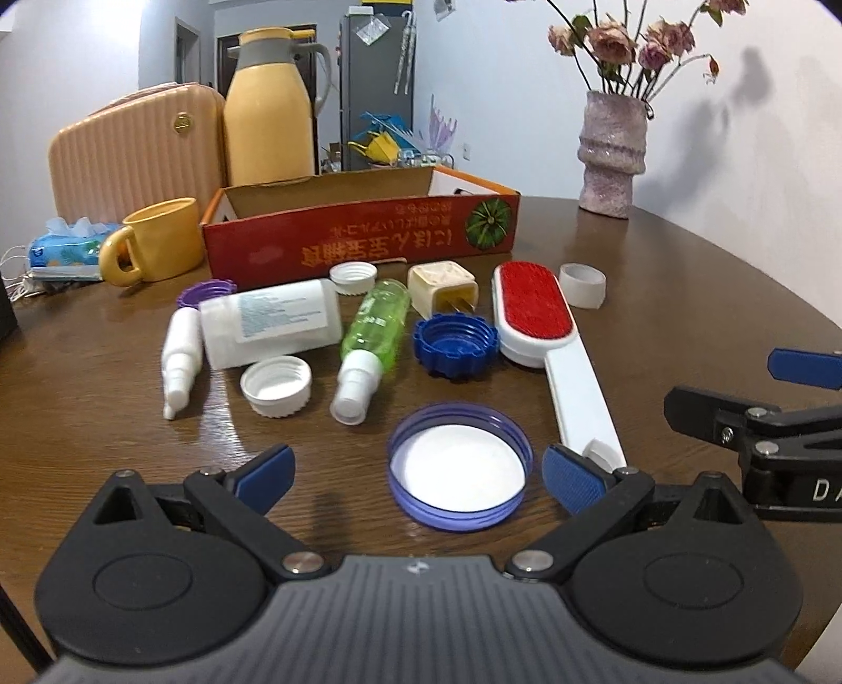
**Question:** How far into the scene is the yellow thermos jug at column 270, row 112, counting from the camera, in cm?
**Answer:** Approximately 46.0 cm

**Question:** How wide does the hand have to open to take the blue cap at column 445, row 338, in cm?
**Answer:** Approximately 5.4 cm

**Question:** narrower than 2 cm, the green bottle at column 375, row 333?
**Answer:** No

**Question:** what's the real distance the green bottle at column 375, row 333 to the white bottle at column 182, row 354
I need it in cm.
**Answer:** Approximately 12.7 cm

